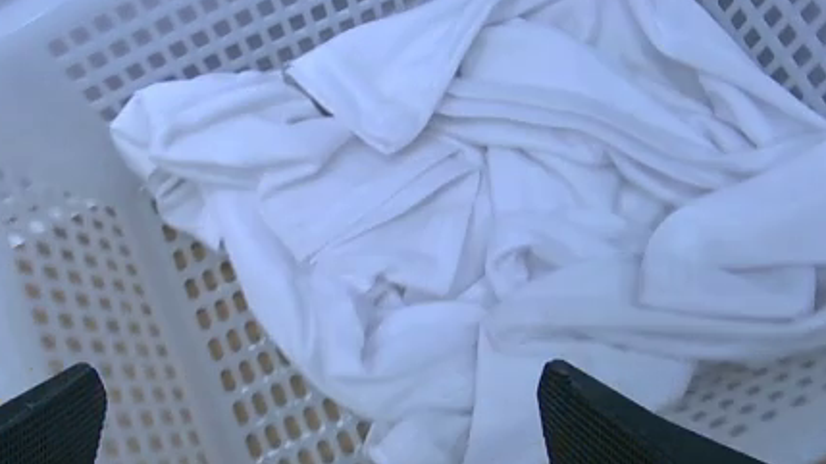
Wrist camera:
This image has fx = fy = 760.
quick check: the white cloth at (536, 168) left or right of the tool tip
Answer: right
how much further forward from the jaw tips to the white cloth
(Unit: millimeters) No need to be exact.
Answer: 164
